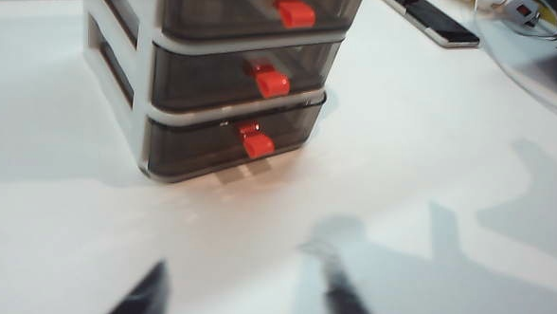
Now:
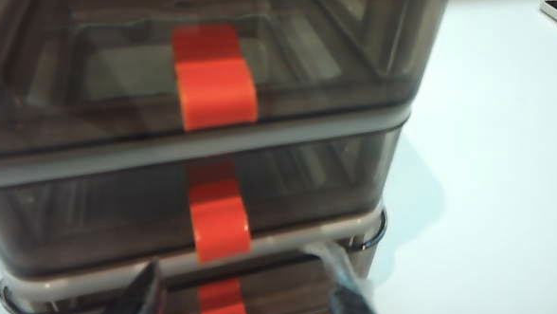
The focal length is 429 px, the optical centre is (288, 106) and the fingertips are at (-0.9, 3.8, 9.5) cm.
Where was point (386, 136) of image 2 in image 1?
[332, 46]
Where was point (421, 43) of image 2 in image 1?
[351, 4]
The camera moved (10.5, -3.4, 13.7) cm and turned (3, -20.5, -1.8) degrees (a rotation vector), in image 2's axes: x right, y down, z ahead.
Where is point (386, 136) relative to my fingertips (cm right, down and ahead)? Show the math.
Match in image 1: (332, 46)
Lens distortion: small
Without the rotation = (332, 46) rotated by (-3, 20.5, 1.8) degrees = (502, 68)
Disparity in x = 502 - 386 = 116 px
Pixels from centre = 502 - 288 = 214 px
Depth = (focal length · move right - pixels from centre · move ahead) / disparity = (429 · 10.5 - 214 · 13.7) / 116 = (4504.5 - 2931.8) / 116 = 1572.7 / 116 = 13.6 cm
Right of the camera = (x - centre x) · depth / focal length = (386 - 288) · 13.6 / 429 = 3.1 cm
Down from the camera = (y - centre y) · depth / focal length = (136 - 106) · 13.6 / 429 = 1.0 cm
Offset = (right, down, depth) - fingertips = (3.1, 1.0, 13.6) - (-0.9, 3.8, 9.5) = (4.0, -2.8, 4.1) cm
Between the fingers? no
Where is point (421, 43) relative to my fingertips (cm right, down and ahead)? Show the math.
Match in image 1: (351, 4)
Lens distortion: small
Without the rotation = (351, 4) rotated by (-3, 20.5, 1.8) degrees = (526, 21)
Disparity in x = 526 - 421 = 105 px
Pixels from centre = 526 - 288 = 238 px
Depth = (focal length · move right - pixels from centre · move ahead) / disparity = (429 · 10.5 - 238 · 13.7) / 105 = (4504.5 - 3260.6) / 105 = 1243.9 / 105 = 11.8 cm
Right of the camera = (x - centre x) · depth / focal length = (421 - 288) · 11.8 / 429 = 3.7 cm
Down from the camera = (y - centre y) · depth / focal length = (43 - 106) · 11.8 / 429 = -1.7 cm
Offset = (right, down, depth) - fingertips = (3.7, -1.7, 11.8) - (-0.9, 3.8, 9.5) = (4.6, -5.5, 2.3) cm
Between the fingers? no
